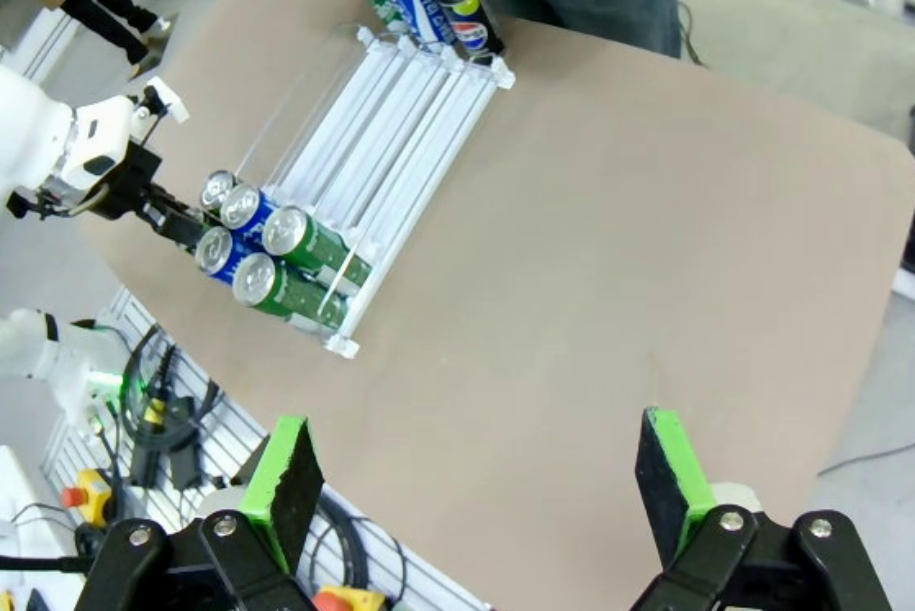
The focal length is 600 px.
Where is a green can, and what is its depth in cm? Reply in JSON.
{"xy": [265, 287], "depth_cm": 52.6}
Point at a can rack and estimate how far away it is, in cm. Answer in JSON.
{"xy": [364, 164], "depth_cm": 71.7}
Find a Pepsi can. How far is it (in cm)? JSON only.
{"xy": [462, 0], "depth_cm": 62.4}
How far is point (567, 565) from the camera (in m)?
0.481
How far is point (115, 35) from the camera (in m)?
2.434
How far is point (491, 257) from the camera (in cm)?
62.0
